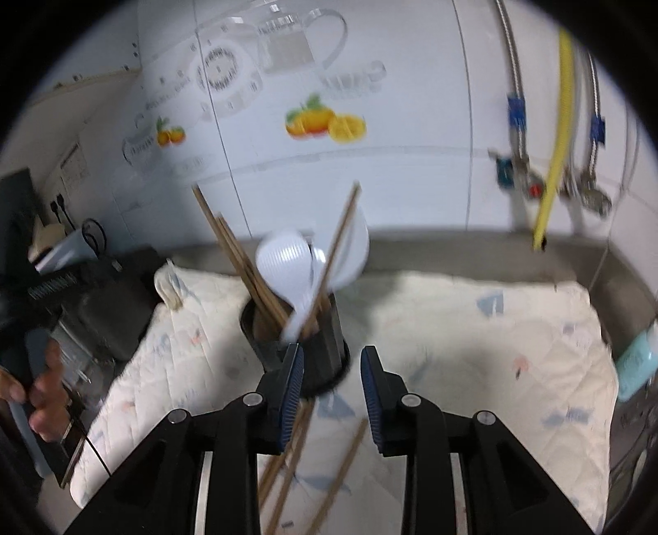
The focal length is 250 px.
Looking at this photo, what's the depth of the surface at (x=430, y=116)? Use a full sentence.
The range from the camera to the surface at (x=430, y=116) is 23.3 cm.
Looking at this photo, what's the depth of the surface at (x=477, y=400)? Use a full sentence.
The range from the camera to the surface at (x=477, y=400) is 23.5 cm.
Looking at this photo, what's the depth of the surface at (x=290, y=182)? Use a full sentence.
The range from the camera to the surface at (x=290, y=182) is 32.4 cm.
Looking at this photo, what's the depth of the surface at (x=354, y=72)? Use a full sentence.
The range from the camera to the surface at (x=354, y=72) is 21.5 cm.
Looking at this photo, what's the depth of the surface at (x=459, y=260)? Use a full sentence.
The range from the camera to the surface at (x=459, y=260) is 32.4 cm.
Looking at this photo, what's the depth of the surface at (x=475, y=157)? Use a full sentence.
The range from the camera to the surface at (x=475, y=157) is 25.2 cm.
